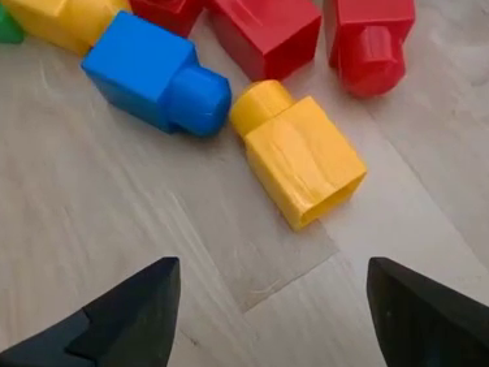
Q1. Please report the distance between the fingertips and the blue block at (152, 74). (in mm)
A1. 103 mm

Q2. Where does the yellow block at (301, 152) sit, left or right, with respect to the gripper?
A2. right

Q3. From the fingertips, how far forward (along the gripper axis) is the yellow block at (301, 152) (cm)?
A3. 5.8 cm

